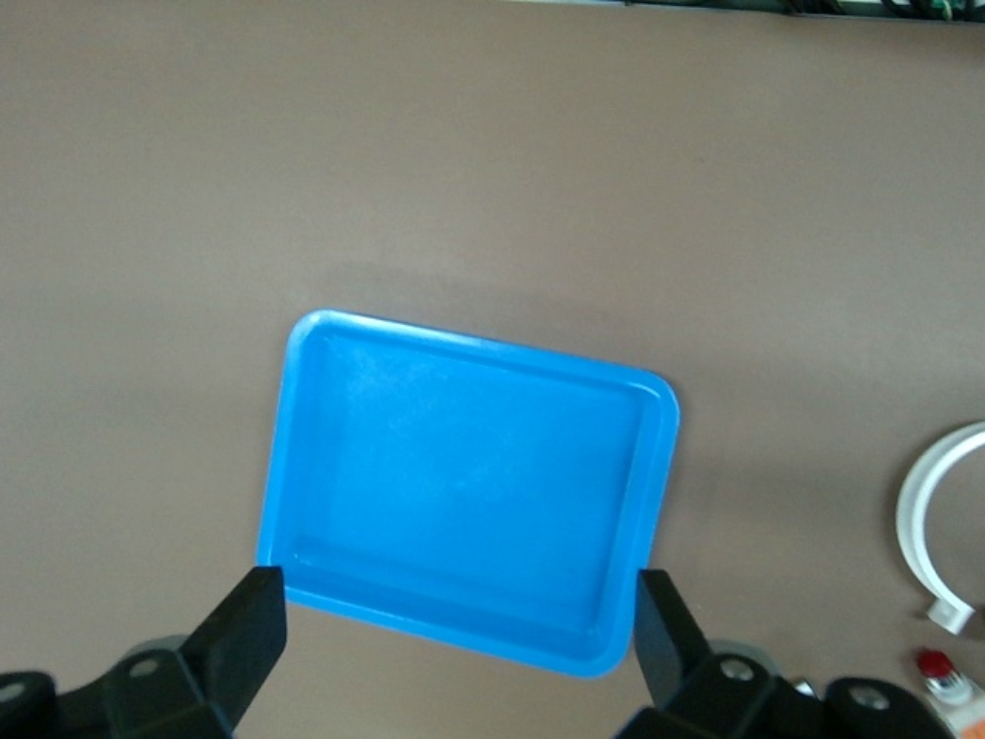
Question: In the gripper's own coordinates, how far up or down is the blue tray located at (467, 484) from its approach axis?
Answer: down: 6.5 centimetres

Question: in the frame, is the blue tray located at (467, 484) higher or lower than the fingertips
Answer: higher

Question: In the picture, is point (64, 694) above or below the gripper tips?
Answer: below

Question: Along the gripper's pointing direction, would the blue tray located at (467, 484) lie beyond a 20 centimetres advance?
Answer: yep

